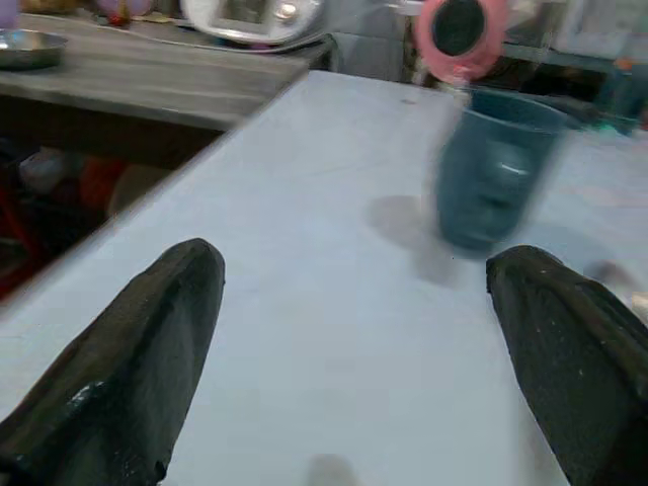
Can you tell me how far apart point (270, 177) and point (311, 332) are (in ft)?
0.596

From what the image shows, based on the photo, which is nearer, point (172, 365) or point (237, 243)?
point (172, 365)

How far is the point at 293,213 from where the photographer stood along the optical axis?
302mm

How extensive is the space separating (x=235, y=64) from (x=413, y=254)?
57.8cm

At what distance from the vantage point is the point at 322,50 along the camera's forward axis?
2.808ft

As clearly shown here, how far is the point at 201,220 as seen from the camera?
0.278m

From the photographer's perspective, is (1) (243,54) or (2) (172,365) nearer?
(2) (172,365)

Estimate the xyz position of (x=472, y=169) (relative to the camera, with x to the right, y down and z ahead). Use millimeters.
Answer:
(89, -40, 242)

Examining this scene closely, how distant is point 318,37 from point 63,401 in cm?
89.0

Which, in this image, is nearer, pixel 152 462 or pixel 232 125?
pixel 152 462

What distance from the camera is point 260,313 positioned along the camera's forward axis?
20.6cm

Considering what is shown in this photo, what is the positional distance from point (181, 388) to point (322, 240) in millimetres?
201

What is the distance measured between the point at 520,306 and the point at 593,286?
1.4 cm

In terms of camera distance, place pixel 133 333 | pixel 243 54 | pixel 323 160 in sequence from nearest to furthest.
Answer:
pixel 133 333, pixel 323 160, pixel 243 54

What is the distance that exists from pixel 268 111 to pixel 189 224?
27.6 centimetres

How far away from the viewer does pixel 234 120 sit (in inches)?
18.42

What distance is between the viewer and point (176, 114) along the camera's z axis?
0.474m

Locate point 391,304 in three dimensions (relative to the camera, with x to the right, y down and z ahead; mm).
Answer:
(38, 38, 227)

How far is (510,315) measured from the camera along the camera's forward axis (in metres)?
0.092

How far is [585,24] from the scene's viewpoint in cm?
64.0

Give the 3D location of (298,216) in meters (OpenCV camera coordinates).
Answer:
(-0.018, -0.015, 0.299)

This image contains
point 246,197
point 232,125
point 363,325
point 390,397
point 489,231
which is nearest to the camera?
point 390,397

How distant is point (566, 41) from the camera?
658 mm
